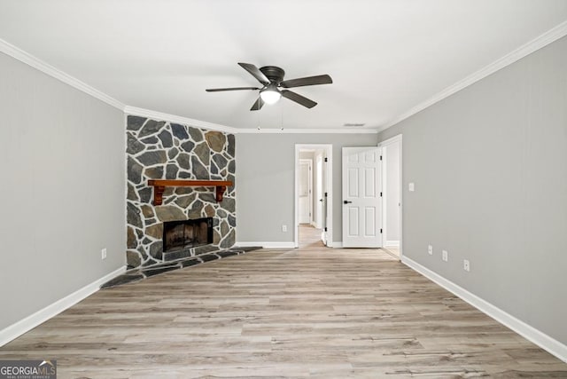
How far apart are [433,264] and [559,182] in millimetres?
1981

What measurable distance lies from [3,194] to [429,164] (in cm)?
456

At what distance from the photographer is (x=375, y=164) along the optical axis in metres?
5.64

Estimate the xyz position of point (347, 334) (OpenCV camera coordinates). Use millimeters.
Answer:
(543, 1221, 2398)

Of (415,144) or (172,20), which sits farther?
(415,144)

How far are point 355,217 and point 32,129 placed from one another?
4.96 metres

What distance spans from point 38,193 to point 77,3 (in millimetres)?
1743

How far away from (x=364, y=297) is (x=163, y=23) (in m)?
3.20

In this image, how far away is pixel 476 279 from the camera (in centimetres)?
296

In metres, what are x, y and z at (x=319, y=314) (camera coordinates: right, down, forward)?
(0.35, 1.22, 2.76)

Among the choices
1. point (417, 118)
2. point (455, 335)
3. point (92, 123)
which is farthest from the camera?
point (417, 118)

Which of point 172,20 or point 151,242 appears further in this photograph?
point 151,242

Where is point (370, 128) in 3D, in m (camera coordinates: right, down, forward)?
(1.73, -1.21, 5.64)

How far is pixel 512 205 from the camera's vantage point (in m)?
2.52

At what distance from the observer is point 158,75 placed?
299 cm

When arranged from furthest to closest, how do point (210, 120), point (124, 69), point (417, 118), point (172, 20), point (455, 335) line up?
point (210, 120) > point (417, 118) > point (124, 69) > point (455, 335) > point (172, 20)

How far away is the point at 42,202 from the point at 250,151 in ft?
11.6

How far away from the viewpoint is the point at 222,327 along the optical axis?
8.21 feet

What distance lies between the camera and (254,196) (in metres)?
5.71

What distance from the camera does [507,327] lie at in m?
2.52

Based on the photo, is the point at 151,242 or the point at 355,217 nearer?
the point at 151,242

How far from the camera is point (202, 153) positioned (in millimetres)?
5148

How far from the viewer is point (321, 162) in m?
8.23
